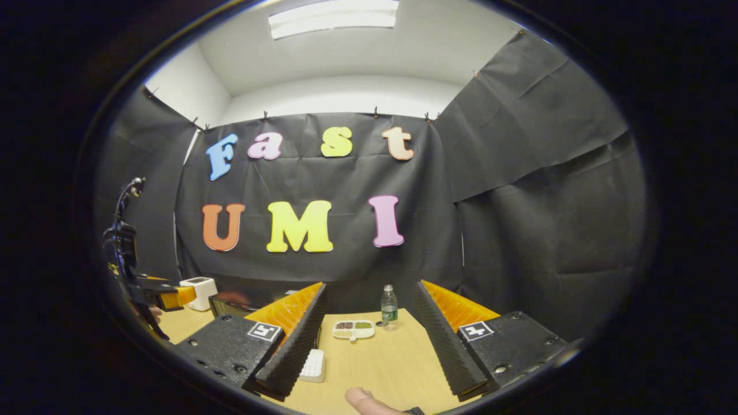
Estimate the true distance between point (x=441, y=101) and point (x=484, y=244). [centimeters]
158.1

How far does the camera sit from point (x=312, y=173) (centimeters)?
101.2

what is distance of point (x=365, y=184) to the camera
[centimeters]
103.2

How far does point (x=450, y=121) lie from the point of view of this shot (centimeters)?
103.1

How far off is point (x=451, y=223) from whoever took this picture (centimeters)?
104.7

